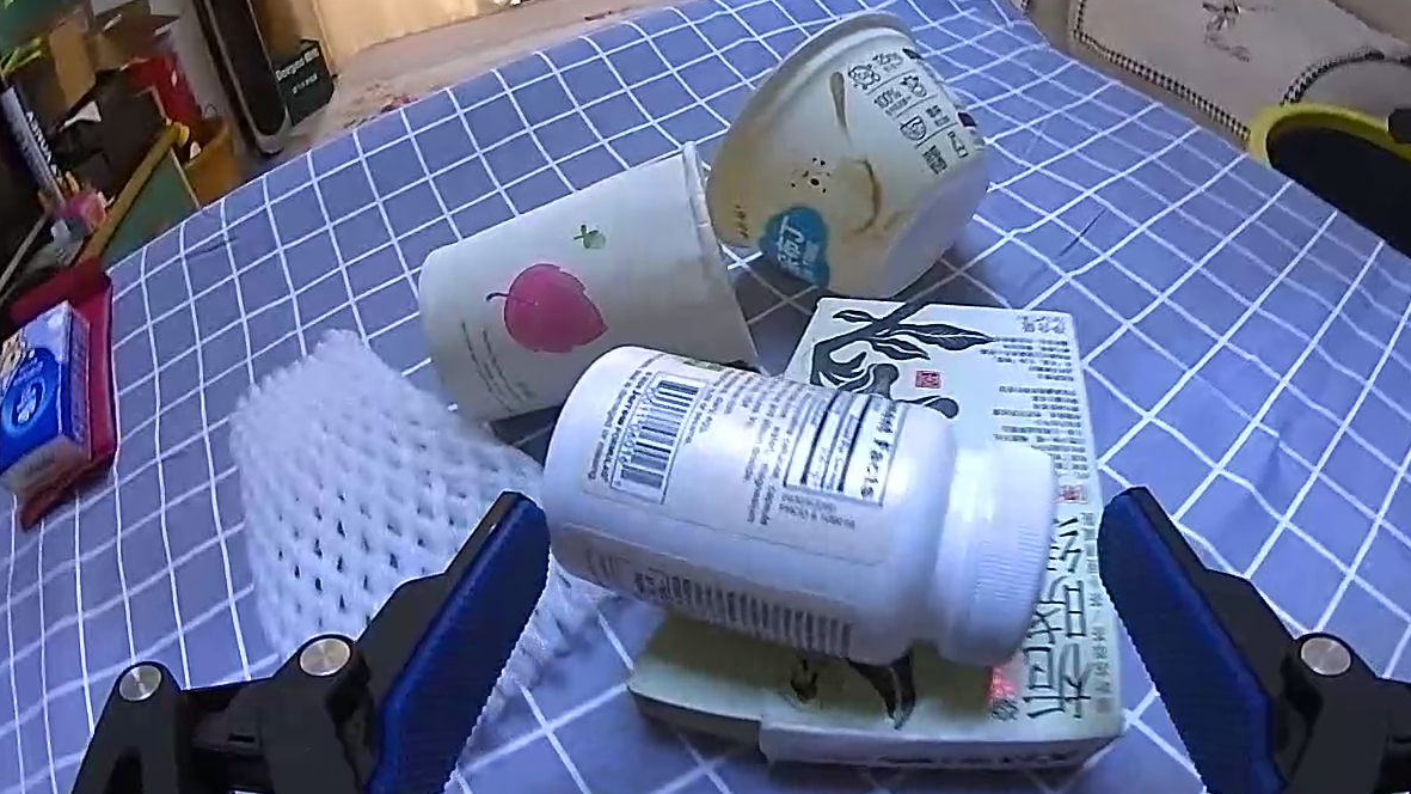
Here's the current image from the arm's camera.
Q: Could a parallel gripper set to 0.1 m close around the white supplement bottle?
a) No
b) Yes
A: b)
Q: Report the depth value at the yellow-rimmed black trash bin.
a) 0.622 m
b) 0.437 m
A: b)
Q: What distance separates the white supplement bottle from the camera?
a) 0.340 m
b) 0.107 m
c) 0.191 m
A: b)
